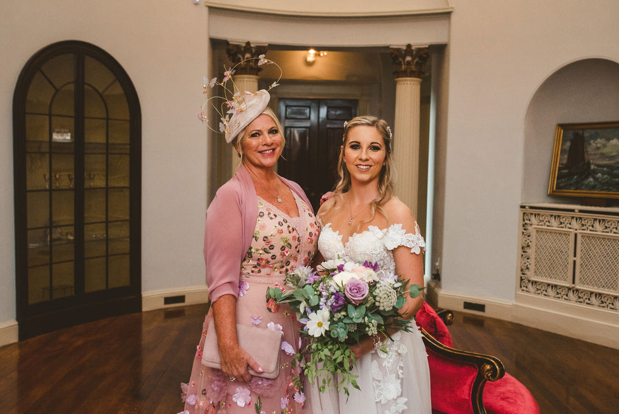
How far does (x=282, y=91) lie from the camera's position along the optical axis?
28.6 ft

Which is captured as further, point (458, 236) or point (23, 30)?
point (458, 236)

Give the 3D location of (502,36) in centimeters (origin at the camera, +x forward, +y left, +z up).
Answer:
(568, -227, 200)

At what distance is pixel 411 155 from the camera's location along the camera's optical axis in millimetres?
6591

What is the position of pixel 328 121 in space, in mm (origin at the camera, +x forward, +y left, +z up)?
(8730, -352, 1553)

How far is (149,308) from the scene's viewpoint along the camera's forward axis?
5939 mm

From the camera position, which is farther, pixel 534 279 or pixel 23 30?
pixel 534 279

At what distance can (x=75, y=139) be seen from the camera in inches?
206

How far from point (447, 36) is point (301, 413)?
536 cm

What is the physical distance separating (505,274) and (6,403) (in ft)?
17.0

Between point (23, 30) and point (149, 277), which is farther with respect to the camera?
point (149, 277)

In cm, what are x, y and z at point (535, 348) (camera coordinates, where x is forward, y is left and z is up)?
(487, -227, -142)

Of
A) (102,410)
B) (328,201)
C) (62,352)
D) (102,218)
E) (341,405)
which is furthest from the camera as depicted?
(102,218)

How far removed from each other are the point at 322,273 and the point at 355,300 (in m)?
0.35

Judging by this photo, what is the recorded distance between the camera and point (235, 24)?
6235 millimetres

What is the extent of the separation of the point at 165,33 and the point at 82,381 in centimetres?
395

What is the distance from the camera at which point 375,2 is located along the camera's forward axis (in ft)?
21.3

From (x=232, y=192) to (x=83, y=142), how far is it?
3.97m

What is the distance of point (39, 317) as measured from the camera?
193 inches

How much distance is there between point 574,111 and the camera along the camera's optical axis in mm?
5814

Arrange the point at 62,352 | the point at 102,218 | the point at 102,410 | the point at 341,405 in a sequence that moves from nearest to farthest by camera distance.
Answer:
the point at 341,405 < the point at 102,410 < the point at 62,352 < the point at 102,218

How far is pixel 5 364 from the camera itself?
4.13 meters

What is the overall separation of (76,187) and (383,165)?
13.6 feet
